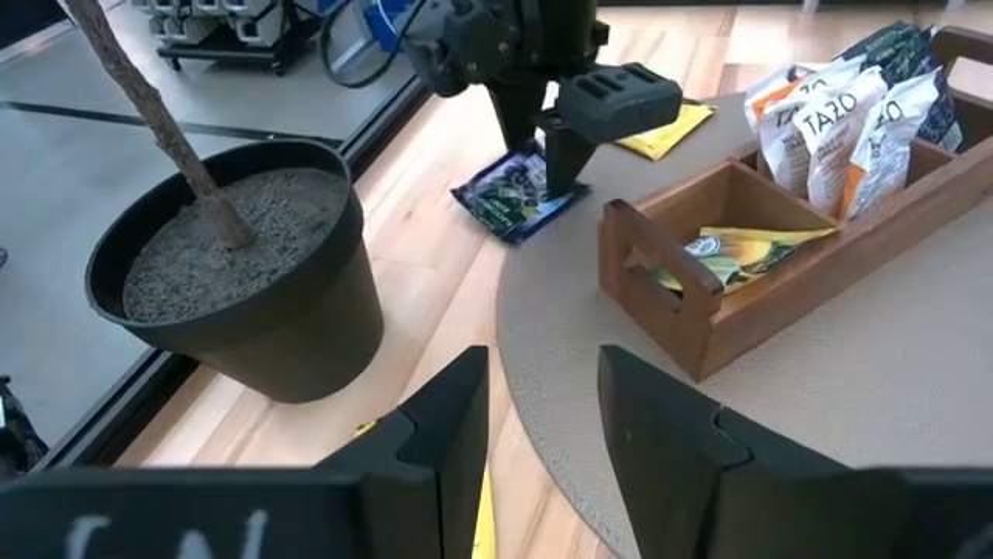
Which is closer to the gripper's jaws: the dark packet near x=505, y=194, or the wooden box near x=708, y=325? Return JSON. Answer: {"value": "wooden box"}
Which is closer to the gripper's jaws: the tea packet near x=880, y=156, or the yellow packet near x=739, y=253? Return JSON. Answer: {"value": "yellow packet"}
tool tip to the plant pot near x=290, y=340, distance please
Answer in cm. Return JSON. Answer: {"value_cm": 15.0}
